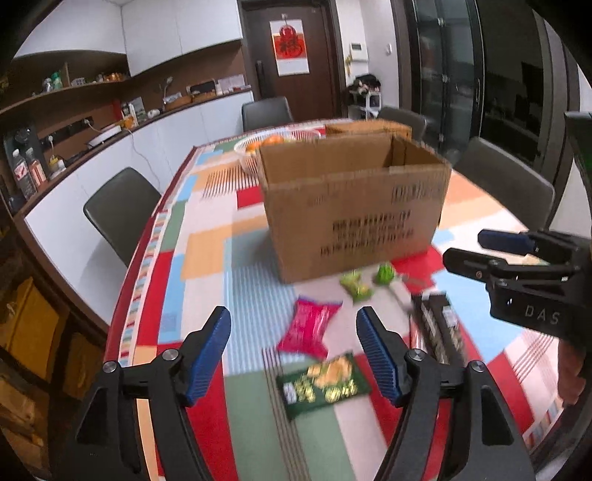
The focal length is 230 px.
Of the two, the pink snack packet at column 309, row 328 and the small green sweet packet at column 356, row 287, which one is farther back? The small green sweet packet
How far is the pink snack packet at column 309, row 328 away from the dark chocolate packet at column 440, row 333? Roughly 149 mm
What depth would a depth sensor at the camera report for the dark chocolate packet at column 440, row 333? Roughly 201 mm
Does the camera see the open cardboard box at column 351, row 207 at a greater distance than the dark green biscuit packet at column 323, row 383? Yep
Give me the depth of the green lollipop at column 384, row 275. Roughly 279 mm
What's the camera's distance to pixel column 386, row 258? Roughly 307 mm
